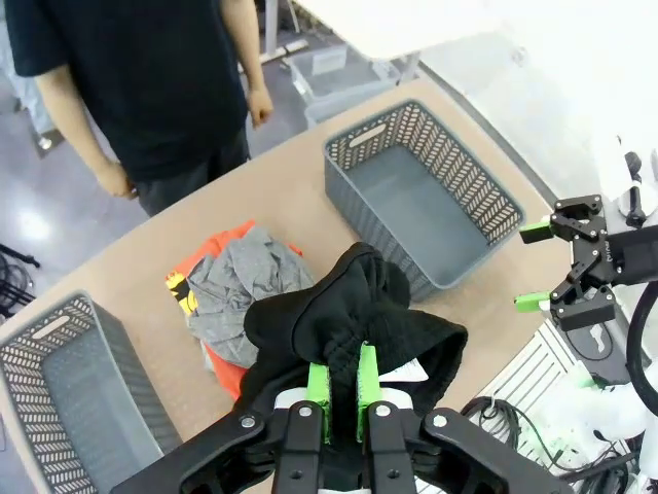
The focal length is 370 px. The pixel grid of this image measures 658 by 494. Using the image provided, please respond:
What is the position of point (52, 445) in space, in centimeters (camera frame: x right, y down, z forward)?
(-44.2, 31.8, 41.8)

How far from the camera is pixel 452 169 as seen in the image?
0.658 metres

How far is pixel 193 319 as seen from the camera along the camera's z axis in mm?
489

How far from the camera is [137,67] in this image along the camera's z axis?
52.7 cm

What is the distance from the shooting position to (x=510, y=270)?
2.159ft

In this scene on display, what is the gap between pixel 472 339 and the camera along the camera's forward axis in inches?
23.73

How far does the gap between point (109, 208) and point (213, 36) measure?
4.271ft

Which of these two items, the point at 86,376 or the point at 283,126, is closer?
the point at 86,376

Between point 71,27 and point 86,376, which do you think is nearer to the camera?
point 71,27

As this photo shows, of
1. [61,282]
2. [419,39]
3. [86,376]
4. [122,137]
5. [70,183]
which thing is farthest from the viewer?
[70,183]

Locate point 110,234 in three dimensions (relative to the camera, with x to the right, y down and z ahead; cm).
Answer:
(-100.5, -6.0, 152.2)

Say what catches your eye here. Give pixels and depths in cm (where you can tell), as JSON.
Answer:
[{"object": "bottoms", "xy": [350, 325]}, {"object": "orange T-shirt", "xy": [218, 247], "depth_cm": 55.5}, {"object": "black lettered T-shirt", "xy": [134, 73], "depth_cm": 53.4}]

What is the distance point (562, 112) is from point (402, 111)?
50.76 inches

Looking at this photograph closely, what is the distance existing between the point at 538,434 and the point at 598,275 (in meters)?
0.581

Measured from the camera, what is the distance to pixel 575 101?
132.7 centimetres

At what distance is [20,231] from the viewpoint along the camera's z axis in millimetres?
1491

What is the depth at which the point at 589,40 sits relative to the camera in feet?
3.562

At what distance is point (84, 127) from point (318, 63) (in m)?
1.603
